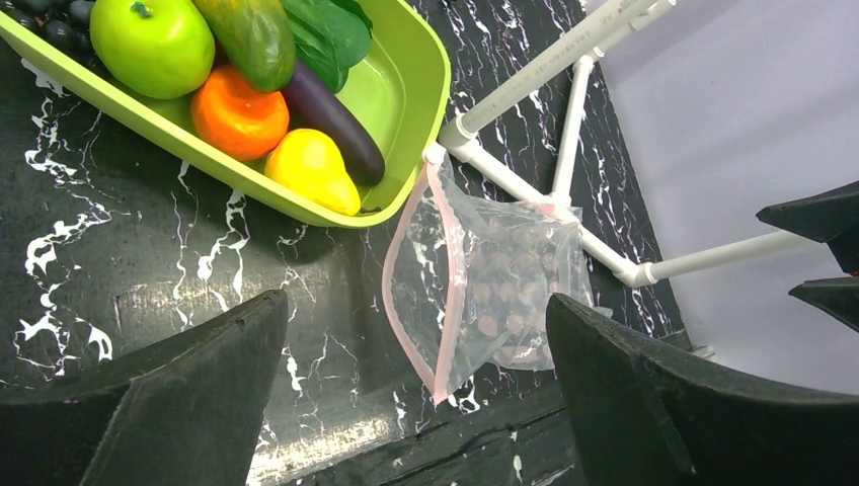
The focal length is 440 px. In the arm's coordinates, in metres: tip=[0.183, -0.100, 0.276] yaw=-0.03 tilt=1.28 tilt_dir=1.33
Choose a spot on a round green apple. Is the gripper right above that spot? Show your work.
Round green apple: pixel (150, 34)
Where the gripper would land: (233, 357)
Gap right in the picture ≈ -0.102 m
Gap up in the picture ≈ 0.200 m
Picture right, in the arm's axes = (cos(yaw), sin(yaw)) = (cos(-0.03), sin(-0.03)) = (1.000, -0.030)
Picture up, in the arm's axes = (-sin(yaw), cos(yaw)) = (0.030, 1.000)
Move = gap right · picture right + gap up · picture up = -0.102 · (1.000, -0.030) + 0.200 · (0.030, 1.000) = (-0.096, 0.203) m
Target = tip + move = (0.183, -0.100) + (-0.096, 0.203) = (0.087, 0.103) m
Length of the move = √((-0.096)² + 0.203²) = 0.225 m
Lined up (within 0.02 m)? 0.225 ≥ 0.02, so no
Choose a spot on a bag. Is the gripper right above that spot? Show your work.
Bag: pixel (484, 255)
Where the gripper would land: (233, 357)
Gap right in the picture ≈ 0.266 m
Gap up in the picture ≈ 0.132 m
Picture right, in the arm's axes = (cos(yaw), sin(yaw)) = (cos(-0.03), sin(-0.03)) = (1.000, -0.030)
Picture up, in the arm's axes = (-sin(yaw), cos(yaw)) = (0.030, 1.000)
Move = gap right · picture right + gap up · picture up = 0.266 · (1.000, -0.030) + 0.132 · (0.030, 1.000) = (0.270, 0.124) m
Target = tip + move = (0.183, -0.100) + (0.270, 0.124) = (0.453, 0.024) m
Length of the move = √(0.270² + 0.124²) = 0.297 m
Lined up (within 0.02 m)? 0.297 ≥ 0.02, so no
